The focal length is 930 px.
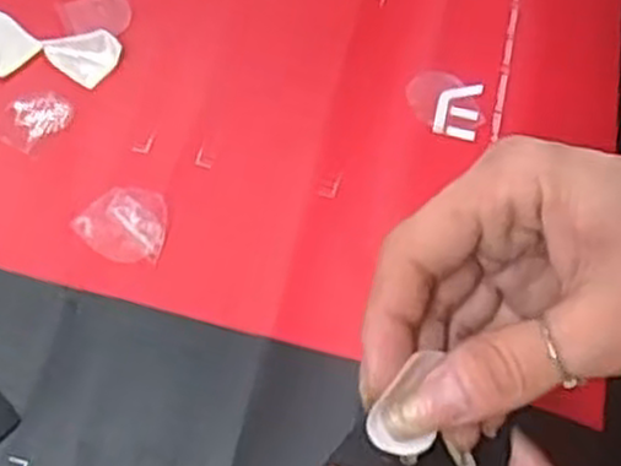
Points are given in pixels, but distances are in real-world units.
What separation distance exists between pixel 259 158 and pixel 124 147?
0.165 feet

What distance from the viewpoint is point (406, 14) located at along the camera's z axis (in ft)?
1.233

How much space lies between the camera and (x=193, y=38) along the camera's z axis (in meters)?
0.364

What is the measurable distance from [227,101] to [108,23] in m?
0.061

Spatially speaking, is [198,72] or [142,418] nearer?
[142,418]

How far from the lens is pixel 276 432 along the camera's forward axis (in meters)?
0.293

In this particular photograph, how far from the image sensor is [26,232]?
0.318 meters

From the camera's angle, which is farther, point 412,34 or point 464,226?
point 412,34

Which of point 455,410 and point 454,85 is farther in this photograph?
point 454,85

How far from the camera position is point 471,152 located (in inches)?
13.78

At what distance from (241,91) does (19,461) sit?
0.157m

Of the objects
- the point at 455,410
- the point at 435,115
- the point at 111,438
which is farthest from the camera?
the point at 435,115

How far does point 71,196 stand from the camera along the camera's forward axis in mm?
327

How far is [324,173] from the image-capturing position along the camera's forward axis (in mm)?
341

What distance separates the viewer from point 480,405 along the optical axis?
0.816ft

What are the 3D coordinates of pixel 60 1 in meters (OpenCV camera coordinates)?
(-0.102, -0.095, 0.371)

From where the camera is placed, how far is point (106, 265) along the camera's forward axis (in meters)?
0.315

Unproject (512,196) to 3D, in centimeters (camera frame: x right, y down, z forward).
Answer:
(5.3, -1.0, 25.1)

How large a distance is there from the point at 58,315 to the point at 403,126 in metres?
0.145

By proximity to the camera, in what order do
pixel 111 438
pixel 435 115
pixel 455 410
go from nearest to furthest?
pixel 455 410, pixel 111 438, pixel 435 115

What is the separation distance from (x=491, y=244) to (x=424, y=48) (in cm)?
13.3

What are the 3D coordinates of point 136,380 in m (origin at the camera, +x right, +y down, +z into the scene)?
(-0.056, 0.047, 0.297)

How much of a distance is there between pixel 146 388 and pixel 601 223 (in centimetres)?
14.7
